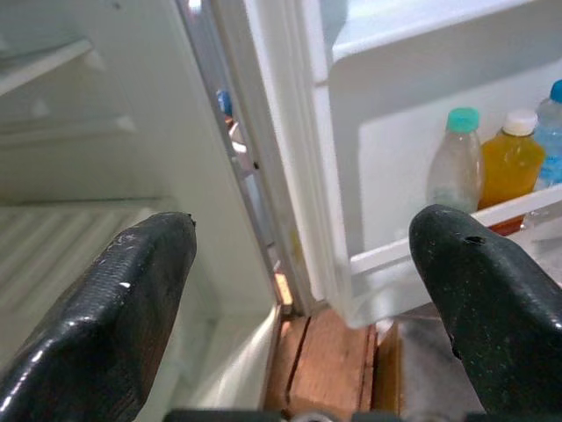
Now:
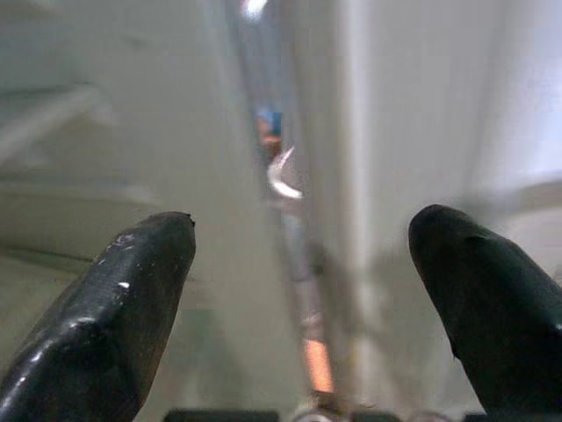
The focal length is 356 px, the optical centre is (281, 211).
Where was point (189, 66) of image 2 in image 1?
out of view
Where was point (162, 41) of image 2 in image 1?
out of view
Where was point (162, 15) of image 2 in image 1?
out of view
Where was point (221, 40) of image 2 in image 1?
out of view
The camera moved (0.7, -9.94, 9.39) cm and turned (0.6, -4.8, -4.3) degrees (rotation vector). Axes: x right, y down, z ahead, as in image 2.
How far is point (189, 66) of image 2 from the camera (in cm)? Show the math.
Match in image 1: out of view, so can't triangulate
Estimated depth ≈ 17.5 cm
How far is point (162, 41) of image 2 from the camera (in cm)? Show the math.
Match in image 1: out of view, so can't triangulate
Estimated depth ≈ 16.9 cm
